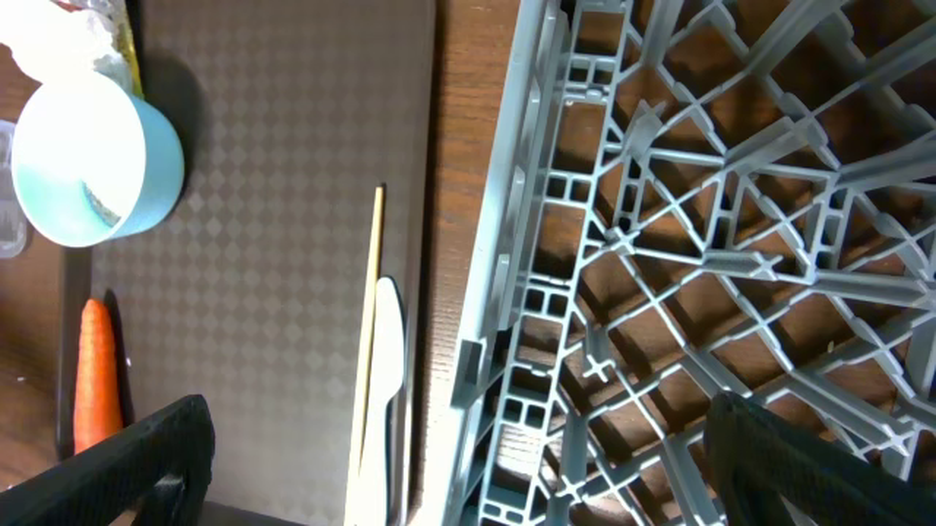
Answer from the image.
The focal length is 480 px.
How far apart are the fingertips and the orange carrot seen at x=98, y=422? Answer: 38.6 cm.
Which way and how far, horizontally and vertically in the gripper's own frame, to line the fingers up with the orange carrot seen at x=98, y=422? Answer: Left by 27.5 cm / down by 18.7 cm.
